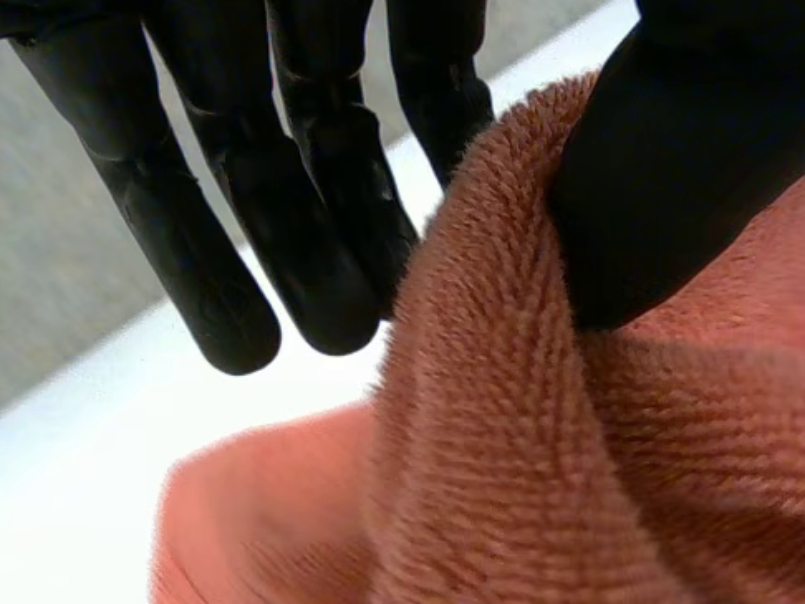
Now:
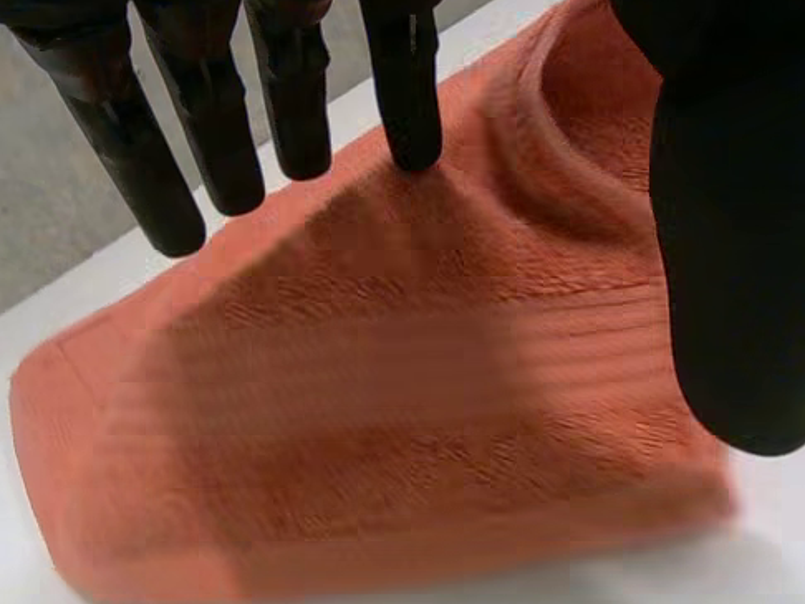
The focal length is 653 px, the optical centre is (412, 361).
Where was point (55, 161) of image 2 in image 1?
[39, 274]
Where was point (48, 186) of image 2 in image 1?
[32, 297]
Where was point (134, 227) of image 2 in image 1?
[117, 331]
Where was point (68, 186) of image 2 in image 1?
[52, 296]
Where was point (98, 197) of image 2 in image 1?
[81, 305]
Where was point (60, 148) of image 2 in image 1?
[44, 261]
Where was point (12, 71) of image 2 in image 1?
out of view
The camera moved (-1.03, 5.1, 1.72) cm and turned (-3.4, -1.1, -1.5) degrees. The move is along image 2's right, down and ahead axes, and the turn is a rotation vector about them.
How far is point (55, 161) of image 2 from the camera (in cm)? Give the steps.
Same point in image 1: (39, 274)
Lens distortion: small
With the camera's turn undone = (39, 274) rotated by (3.4, 1.1, 1.5) degrees = (55, 226)
Disparity in y = 226 - 161 = 65 px
Pixels from centre = 226 - 361 = -135 px
Depth = (focal length * move down - pixels from centre * move ahead) / disparity = (653 * 5.1 - (-135) * 1.72) / 65 = (3330.3 - (-232.2)) / 65 = 3562.5 / 65 = 54.8 cm
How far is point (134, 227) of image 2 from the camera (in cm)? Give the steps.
Same point in image 1: (117, 331)
Lens distortion: small
With the camera's turn undone = (117, 331) rotated by (3.4, 1.1, 1.5) degrees = (132, 285)
Disparity in y = 285 - 227 = 58 px
Pixels from centre = 285 - 361 = -76 px
Depth = (focal length * move down - pixels from centre * move ahead) / disparity = (653 * 5.1 - (-76) * 1.72) / 58 = (3330.3 - (-130.72)) / 58 = 3461.02 / 58 = 59.7 cm
